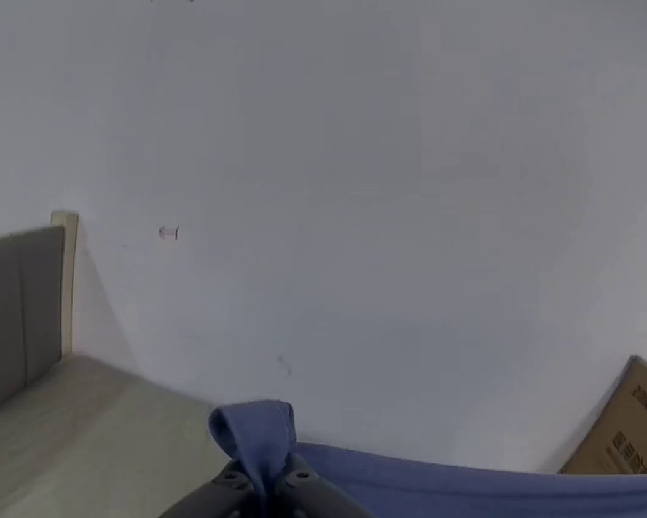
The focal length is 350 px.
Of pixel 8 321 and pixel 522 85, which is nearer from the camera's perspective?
pixel 8 321

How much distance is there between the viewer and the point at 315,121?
2.146ft

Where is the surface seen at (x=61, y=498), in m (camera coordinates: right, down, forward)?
(-0.419, 0.383, 0.360)

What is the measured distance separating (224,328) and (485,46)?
0.836m

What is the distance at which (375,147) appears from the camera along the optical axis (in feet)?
2.169

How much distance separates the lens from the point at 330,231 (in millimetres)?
693

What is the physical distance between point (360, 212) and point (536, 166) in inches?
15.82

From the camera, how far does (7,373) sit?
507mm

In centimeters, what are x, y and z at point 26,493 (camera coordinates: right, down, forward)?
(-47.5, 37.1, 33.1)

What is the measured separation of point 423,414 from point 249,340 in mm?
452

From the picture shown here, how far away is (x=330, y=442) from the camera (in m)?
0.785

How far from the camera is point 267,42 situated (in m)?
0.624

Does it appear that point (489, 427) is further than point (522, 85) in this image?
Yes

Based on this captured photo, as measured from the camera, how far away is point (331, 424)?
2.545ft

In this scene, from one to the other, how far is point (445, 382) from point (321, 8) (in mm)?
846

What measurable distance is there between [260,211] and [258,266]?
11.5cm

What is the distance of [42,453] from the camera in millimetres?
423

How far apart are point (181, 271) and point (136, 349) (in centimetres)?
24.9

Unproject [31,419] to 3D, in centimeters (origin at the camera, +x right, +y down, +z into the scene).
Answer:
(-58.8, 31.1, 48.3)

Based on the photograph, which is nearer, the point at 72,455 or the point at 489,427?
the point at 72,455

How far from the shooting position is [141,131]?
0.654 meters
